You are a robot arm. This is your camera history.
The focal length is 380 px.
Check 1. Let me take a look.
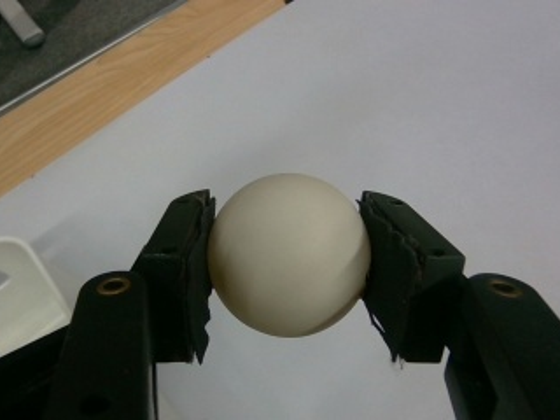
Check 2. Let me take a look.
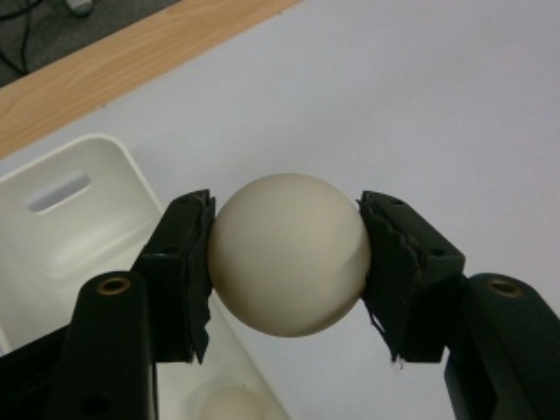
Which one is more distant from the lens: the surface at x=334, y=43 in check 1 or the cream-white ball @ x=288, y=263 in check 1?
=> The surface at x=334, y=43 in check 1
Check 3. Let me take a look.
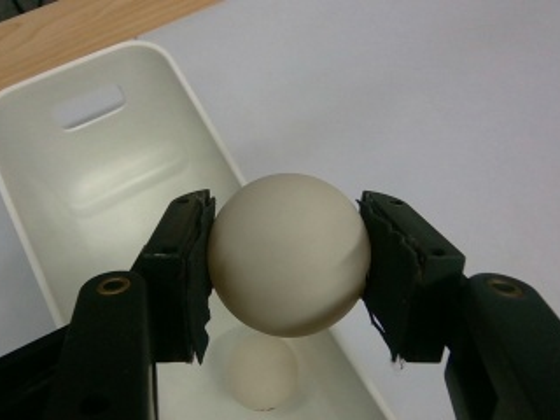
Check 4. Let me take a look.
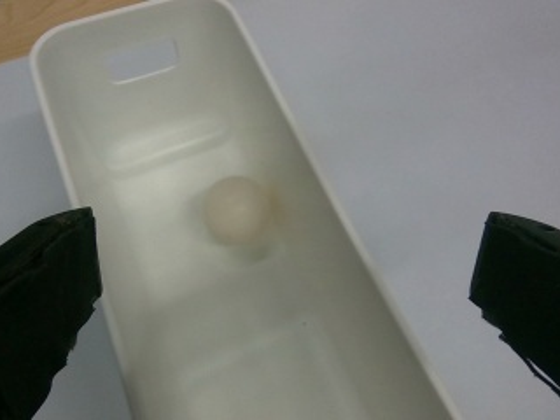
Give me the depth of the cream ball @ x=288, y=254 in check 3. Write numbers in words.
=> Eighty-six millimetres
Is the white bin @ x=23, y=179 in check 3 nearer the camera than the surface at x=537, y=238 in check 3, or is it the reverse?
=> The white bin @ x=23, y=179 in check 3
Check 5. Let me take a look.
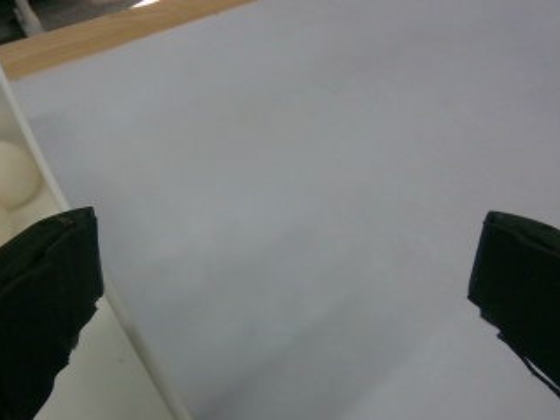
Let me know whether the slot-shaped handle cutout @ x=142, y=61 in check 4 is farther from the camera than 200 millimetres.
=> Yes
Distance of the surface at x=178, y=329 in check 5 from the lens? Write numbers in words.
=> One hundred ninety-six millimetres
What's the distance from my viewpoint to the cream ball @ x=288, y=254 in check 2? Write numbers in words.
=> Eighty-five millimetres
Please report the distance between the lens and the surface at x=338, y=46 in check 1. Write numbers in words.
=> Three hundred ninety-one millimetres
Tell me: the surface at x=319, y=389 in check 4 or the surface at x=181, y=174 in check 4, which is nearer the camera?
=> The surface at x=319, y=389 in check 4
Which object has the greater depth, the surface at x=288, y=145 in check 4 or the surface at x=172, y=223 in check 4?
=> The surface at x=172, y=223 in check 4
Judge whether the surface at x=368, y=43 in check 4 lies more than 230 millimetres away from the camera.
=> Yes
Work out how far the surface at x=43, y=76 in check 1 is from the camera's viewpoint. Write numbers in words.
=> One thousand one hundred fifty-five millimetres
